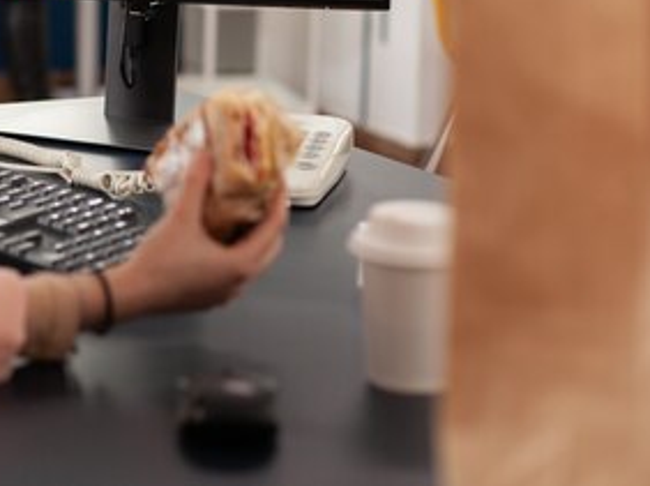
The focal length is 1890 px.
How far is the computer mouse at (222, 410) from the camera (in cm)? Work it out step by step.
Opposite edges: (178, 411), (275, 411)
Physical span ≈ 5.7 cm
Span in pixels = 275 - 178 = 97 px
Distance from the camera = focal length · physical span / span in pixels = 1890 · 5.7 / 97 = 111.1 cm
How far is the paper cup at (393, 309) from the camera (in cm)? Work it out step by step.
Opposite edges: (399, 200), (399, 393)
Physical span ≈ 12.2 cm
Span in pixels = 393 - 200 = 193 px
Distance from the camera = focal length · physical span / span in pixels = 1890 · 12.2 / 193 = 119.5 cm
